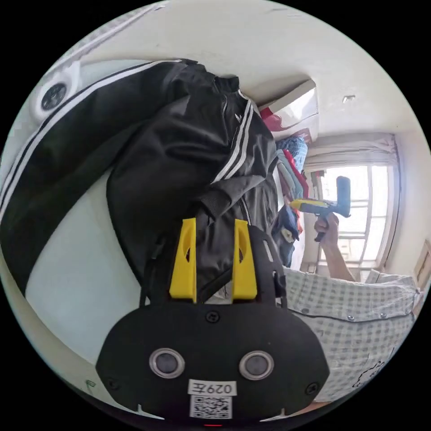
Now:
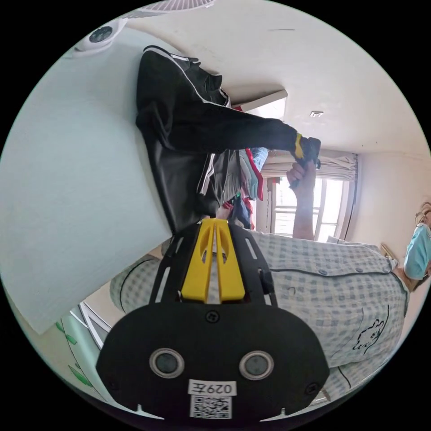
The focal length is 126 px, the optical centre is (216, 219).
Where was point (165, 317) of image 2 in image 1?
on the gripper
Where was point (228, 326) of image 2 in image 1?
on the gripper
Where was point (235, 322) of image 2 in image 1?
on the gripper
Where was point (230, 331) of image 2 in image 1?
on the gripper
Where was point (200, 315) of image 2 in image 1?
on the gripper
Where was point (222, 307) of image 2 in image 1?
on the gripper
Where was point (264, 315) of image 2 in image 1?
on the gripper
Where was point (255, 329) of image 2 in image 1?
on the gripper
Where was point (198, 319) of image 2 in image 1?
on the gripper
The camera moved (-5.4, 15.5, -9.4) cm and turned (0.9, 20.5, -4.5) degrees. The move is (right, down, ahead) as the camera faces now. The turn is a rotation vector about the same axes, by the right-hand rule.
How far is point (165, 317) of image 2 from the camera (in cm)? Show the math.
Same point in image 1: it moves with the camera, so can't triangulate
Depth ≈ 4.3 cm
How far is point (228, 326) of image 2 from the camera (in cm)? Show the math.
Same point in image 1: it moves with the camera, so can't triangulate
Depth ≈ 4.2 cm
